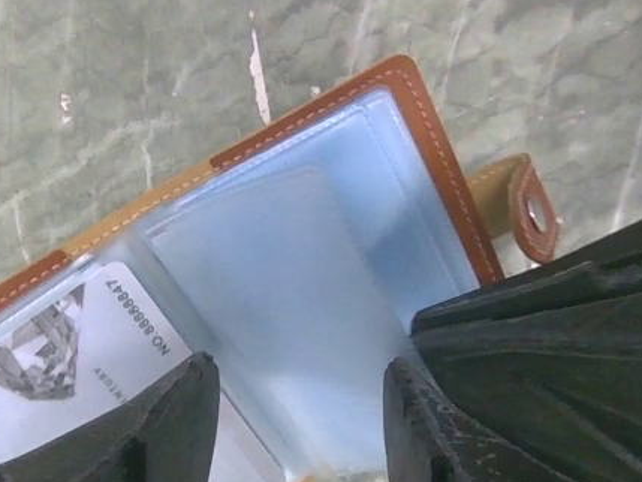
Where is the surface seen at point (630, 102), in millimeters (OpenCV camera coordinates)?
(101, -45, 213)

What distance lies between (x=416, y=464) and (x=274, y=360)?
7.9cm

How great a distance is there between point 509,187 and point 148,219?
0.092 m

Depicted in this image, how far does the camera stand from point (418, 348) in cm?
15.3

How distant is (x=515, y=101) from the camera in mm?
199

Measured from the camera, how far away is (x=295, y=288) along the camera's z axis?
0.162 meters

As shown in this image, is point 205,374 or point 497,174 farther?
point 497,174

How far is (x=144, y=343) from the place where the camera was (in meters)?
0.166

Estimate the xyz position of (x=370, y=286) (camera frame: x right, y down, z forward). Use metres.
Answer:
(0.012, 0.011, 0.158)

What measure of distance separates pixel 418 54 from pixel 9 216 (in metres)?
0.116

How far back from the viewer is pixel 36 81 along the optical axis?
155 millimetres

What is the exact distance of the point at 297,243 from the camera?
158 mm

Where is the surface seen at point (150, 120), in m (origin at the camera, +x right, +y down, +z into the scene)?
(-0.043, -0.030, 0.165)

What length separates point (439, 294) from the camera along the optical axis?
17.3cm

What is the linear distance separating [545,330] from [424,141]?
0.063 metres

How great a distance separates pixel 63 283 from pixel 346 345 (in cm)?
7.2

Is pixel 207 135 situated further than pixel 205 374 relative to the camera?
Yes

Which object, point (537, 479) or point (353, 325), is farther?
point (353, 325)

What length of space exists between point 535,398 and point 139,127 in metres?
0.113

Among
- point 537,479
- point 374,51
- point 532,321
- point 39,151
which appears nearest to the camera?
point 537,479

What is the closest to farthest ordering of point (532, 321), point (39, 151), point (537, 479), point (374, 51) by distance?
point (537, 479), point (532, 321), point (39, 151), point (374, 51)

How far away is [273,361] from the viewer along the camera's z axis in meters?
0.171

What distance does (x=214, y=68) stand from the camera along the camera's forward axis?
168mm
